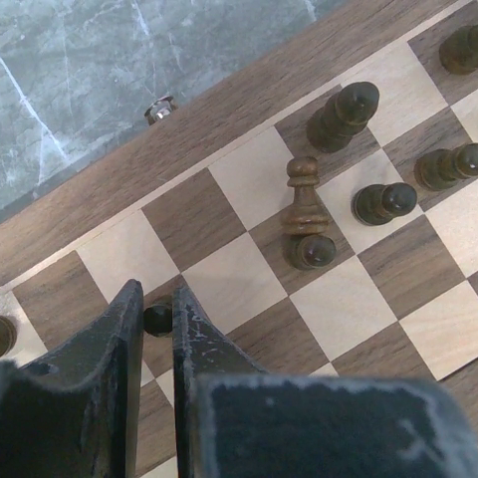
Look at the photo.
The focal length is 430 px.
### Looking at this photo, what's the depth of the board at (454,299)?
Looks like 16.4cm.

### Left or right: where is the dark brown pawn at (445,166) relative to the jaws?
Right for the dark brown pawn at (445,166).

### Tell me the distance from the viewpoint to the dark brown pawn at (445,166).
Maybe 15.1cm.

